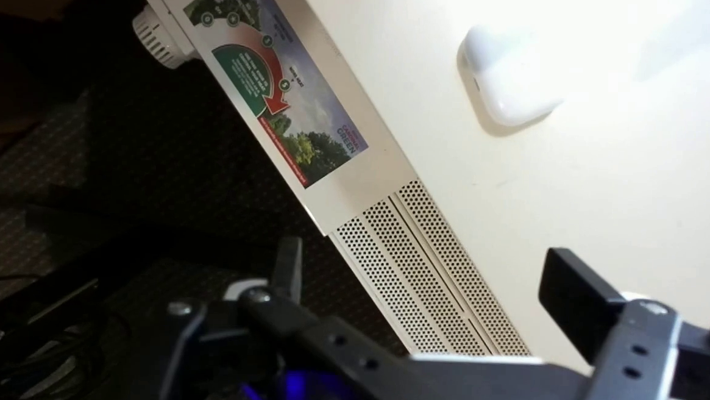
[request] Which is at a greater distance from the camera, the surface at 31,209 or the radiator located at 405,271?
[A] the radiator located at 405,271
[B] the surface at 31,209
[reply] B
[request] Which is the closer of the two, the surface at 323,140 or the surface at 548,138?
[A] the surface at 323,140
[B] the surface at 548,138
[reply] B
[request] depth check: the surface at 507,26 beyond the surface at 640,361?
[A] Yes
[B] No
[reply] A
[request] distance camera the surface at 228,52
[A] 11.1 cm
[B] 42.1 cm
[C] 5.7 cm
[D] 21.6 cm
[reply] B
